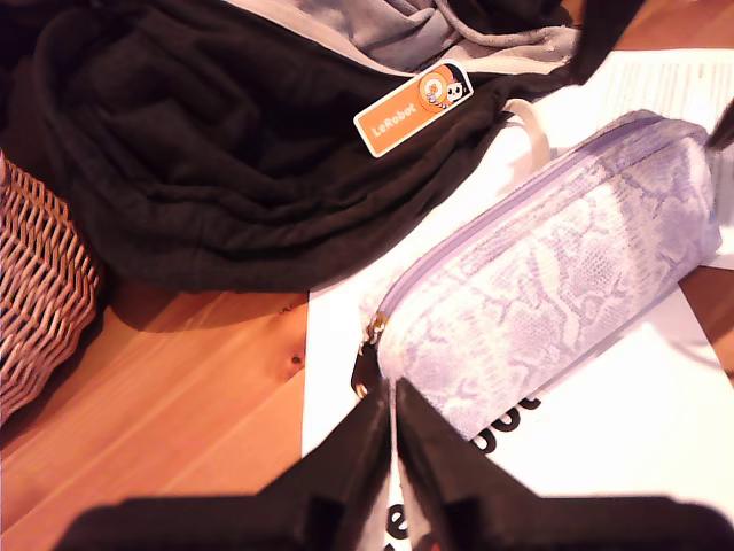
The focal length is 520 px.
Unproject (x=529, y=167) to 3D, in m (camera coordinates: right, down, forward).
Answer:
(0.107, -0.079, 0.360)

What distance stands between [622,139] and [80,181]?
296 mm

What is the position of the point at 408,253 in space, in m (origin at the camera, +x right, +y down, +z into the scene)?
(0.022, -0.019, 0.339)

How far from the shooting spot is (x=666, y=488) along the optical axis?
0.222 metres

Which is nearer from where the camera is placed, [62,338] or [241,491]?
[241,491]

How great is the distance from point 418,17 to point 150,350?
316 millimetres

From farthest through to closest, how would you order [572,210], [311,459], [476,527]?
[572,210] → [311,459] → [476,527]

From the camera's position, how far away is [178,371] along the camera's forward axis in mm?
327

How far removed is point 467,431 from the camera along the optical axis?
0.775 ft

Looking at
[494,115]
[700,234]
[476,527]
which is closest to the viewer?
[476,527]

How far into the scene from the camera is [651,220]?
0.230 metres

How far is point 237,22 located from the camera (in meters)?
0.335

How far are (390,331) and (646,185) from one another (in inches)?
5.06

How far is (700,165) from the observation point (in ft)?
0.764

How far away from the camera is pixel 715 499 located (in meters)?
0.215

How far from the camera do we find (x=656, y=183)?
22.8 centimetres

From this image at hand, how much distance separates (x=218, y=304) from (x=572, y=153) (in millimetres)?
239

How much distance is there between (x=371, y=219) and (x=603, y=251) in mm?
160

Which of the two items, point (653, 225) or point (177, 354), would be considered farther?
point (177, 354)

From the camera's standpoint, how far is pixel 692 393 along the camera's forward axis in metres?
0.244

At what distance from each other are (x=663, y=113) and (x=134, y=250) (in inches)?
14.19

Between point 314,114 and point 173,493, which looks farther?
point 314,114

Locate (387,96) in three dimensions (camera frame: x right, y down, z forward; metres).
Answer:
(0.009, -0.141, 0.397)
